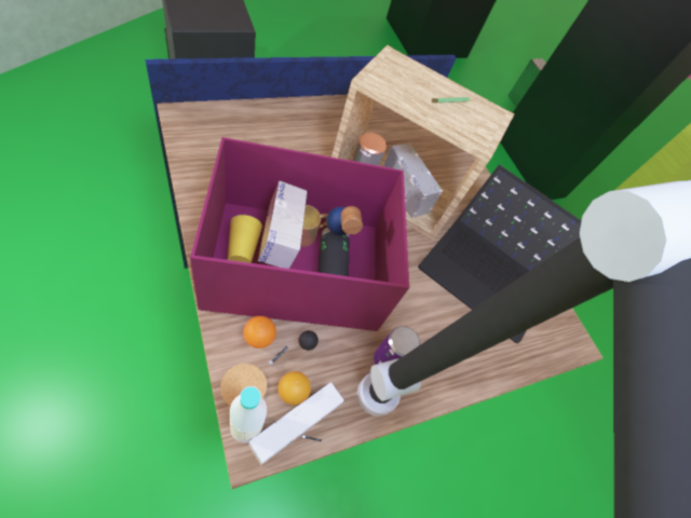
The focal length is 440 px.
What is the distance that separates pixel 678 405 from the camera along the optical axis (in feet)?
0.996

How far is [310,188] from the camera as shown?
1.033 meters

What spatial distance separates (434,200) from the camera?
1147 millimetres

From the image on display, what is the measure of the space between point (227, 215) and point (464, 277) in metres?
0.621

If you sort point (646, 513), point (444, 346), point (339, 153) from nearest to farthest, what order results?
point (646, 513)
point (444, 346)
point (339, 153)

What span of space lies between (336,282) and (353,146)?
0.557 meters

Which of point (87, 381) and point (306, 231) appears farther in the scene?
point (87, 381)

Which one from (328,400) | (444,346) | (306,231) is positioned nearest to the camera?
(444,346)

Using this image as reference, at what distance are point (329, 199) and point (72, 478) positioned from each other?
135.1 cm

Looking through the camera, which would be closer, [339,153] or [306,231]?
[306,231]

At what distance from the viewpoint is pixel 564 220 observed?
3.595ft

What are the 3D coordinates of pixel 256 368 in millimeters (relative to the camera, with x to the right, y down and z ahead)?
(-183, 226, 896)

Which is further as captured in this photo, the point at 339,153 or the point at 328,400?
the point at 339,153

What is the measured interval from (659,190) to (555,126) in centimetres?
254.6

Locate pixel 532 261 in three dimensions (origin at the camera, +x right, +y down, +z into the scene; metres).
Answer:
(0.499, 0.007, 1.159)

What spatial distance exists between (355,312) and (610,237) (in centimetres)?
63.7

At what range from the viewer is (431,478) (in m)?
1.756

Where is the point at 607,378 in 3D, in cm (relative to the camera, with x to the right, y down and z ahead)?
(131.4, 59.9, 218.3)

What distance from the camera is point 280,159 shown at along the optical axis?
37.57 inches

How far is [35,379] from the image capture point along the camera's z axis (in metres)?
1.633

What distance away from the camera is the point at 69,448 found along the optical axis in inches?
60.83

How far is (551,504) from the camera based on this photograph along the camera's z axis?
180.6 cm

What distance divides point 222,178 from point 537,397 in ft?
5.879
